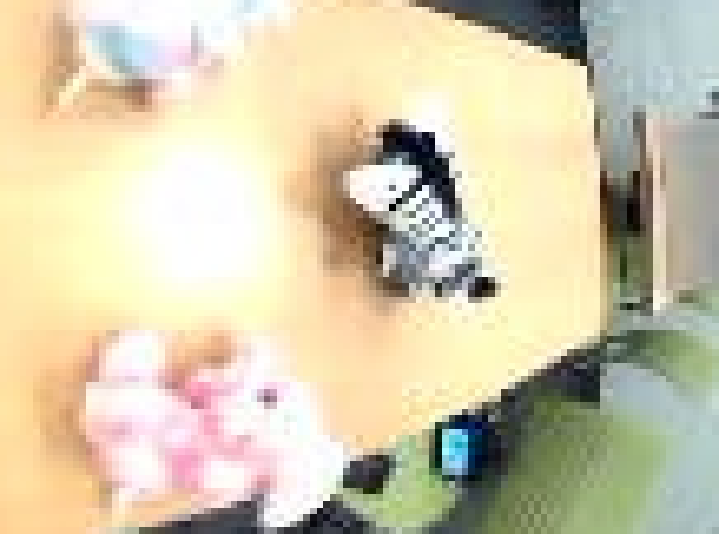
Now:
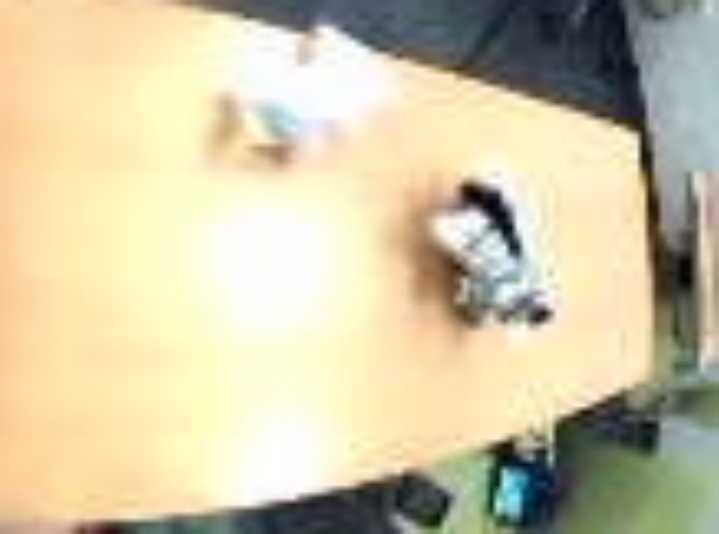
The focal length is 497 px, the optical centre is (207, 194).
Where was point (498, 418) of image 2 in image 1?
[432, 408]
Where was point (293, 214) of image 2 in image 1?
[164, 170]
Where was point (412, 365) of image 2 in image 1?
[326, 355]
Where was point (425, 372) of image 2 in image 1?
[343, 362]
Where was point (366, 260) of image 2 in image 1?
[263, 226]
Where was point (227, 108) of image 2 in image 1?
[73, 37]
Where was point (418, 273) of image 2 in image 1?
[332, 240]
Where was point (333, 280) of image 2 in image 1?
[221, 251]
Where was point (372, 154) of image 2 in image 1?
[265, 92]
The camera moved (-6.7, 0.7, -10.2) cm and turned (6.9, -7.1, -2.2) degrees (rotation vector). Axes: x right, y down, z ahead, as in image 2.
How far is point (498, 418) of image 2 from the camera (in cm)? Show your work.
Match in image 1: (432, 408)
Lens distortion: too large to triangulate
Depth by eye: about 53.1 cm
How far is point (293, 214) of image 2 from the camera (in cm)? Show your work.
Match in image 1: (164, 170)
Lens distortion: small
Without the rotation = (164, 170) rotated by (-6.9, 7.1, 2.2) degrees = (226, 230)
Parallax in x = 226 - 293 = -67 px
Pixels from centre = 226 - 207 = 19 px
Depth = (focal length * move right - pixels from centre * move ahead) / parallax = (497 * (-6.7) - 19 * (-10.2)) / (-67) = (-3329.9 - (-193.8)) / (-67) = -3136.1 / (-67) = 46.8 cm
